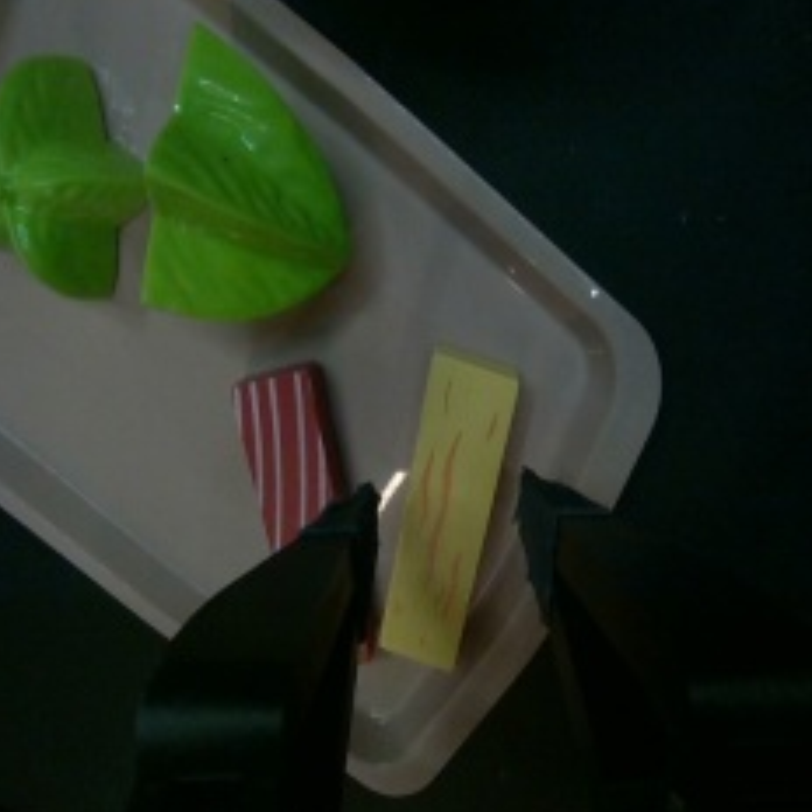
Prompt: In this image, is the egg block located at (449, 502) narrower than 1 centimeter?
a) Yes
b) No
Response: b)

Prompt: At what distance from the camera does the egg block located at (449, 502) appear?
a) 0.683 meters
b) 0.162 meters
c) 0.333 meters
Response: b)

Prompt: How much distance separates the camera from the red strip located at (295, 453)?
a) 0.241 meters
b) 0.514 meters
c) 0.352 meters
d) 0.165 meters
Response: d)

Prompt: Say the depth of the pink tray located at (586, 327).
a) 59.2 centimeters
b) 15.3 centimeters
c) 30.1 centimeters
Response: b)

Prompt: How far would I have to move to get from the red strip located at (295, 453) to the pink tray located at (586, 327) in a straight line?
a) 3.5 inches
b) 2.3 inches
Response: a)

